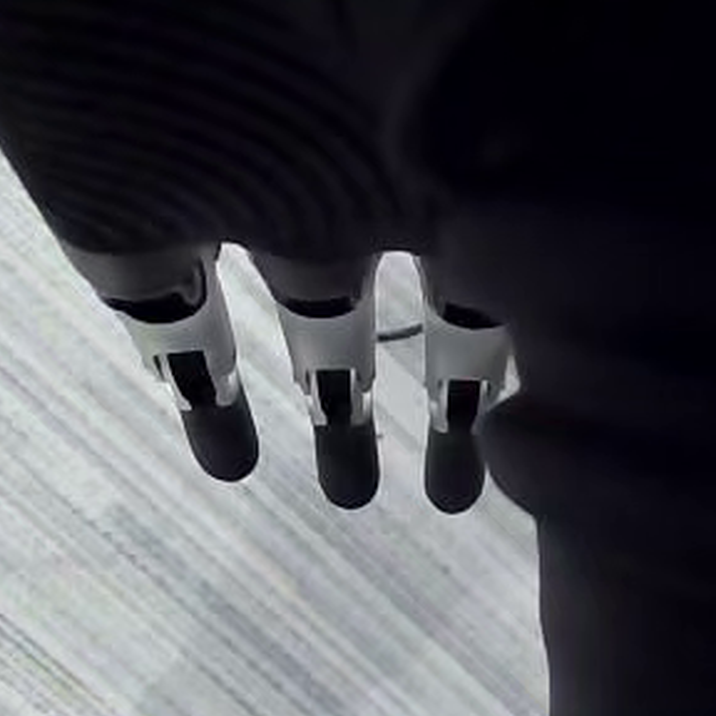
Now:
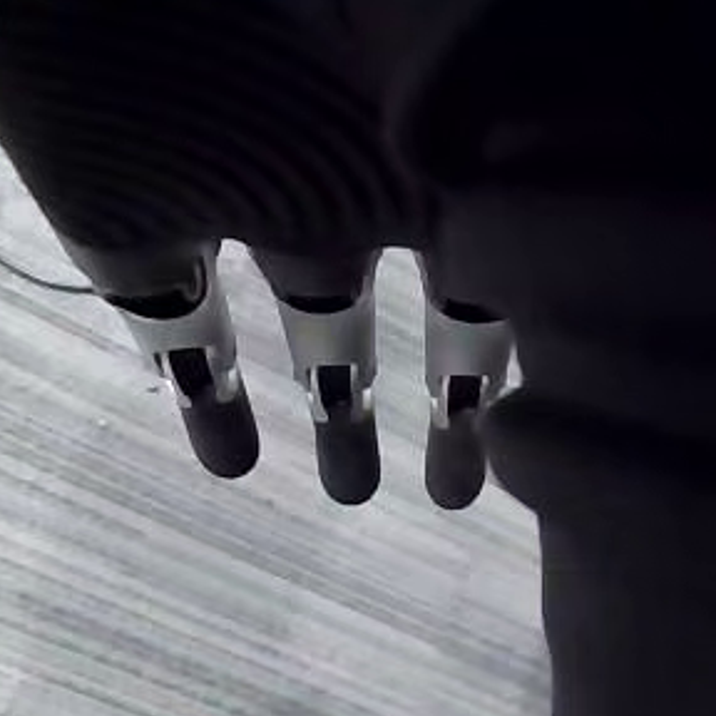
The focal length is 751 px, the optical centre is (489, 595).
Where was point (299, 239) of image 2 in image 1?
on the gripper
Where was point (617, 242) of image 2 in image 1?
on the gripper
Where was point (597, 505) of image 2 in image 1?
on the gripper
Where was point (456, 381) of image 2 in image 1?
on the gripper
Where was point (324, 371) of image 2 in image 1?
on the gripper
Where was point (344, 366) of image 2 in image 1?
on the gripper
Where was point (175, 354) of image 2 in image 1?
on the gripper
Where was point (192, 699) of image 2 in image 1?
out of view
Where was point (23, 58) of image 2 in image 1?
on the gripper
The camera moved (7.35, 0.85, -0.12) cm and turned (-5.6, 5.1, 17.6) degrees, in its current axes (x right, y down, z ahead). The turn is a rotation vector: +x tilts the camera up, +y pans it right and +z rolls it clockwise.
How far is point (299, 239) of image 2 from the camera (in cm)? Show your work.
Match in image 1: it moves with the camera, so can't triangulate
Estimated depth ≈ 8.3 cm
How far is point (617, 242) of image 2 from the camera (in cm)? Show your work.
Match in image 1: it moves with the camera, so can't triangulate
Estimated depth ≈ 4.7 cm
